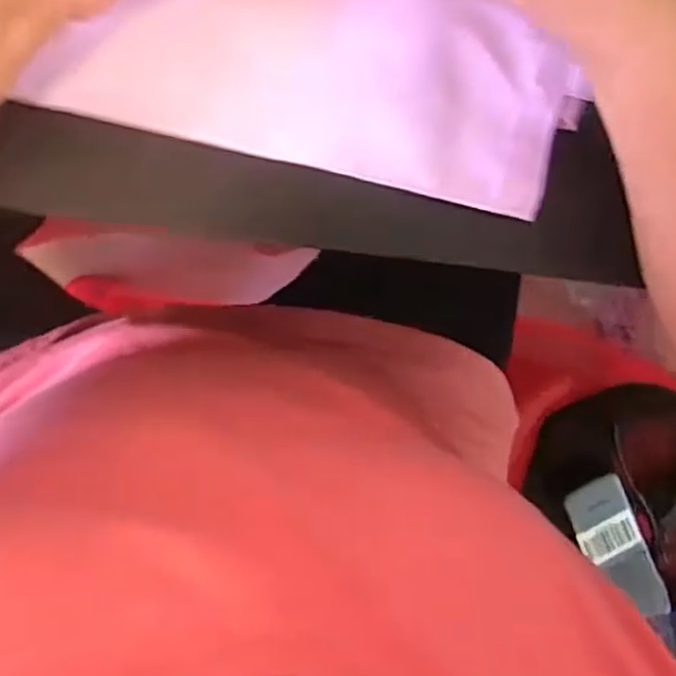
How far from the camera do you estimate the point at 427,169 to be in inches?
11.33

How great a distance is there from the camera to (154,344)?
0.398 m

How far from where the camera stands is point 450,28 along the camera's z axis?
26.8 centimetres

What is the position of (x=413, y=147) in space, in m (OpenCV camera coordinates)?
(0.032, -0.081, 0.286)

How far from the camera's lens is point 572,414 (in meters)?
0.598

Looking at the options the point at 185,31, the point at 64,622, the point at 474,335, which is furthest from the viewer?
the point at 474,335

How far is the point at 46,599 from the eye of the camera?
0.215m

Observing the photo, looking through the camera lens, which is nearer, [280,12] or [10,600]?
[10,600]

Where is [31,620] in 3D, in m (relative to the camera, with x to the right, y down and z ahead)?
(-0.088, 0.081, 0.209)

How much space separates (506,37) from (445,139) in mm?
46

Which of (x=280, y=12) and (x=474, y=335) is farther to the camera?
(x=474, y=335)

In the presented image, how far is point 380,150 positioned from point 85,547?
187mm

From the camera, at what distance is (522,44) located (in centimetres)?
26.9

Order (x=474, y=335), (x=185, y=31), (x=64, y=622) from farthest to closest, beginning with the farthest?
1. (x=474, y=335)
2. (x=185, y=31)
3. (x=64, y=622)

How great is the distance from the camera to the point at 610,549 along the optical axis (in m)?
0.580

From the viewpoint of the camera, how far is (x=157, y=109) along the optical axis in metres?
0.276

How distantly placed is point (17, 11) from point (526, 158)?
0.643 feet

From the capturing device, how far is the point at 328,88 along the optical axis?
0.932 ft

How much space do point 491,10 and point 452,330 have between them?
0.319 metres

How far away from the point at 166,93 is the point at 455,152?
0.396ft

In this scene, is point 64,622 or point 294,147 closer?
point 64,622

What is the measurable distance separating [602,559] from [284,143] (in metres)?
0.462

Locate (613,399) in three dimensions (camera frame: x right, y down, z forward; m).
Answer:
(0.236, 0.051, 0.592)
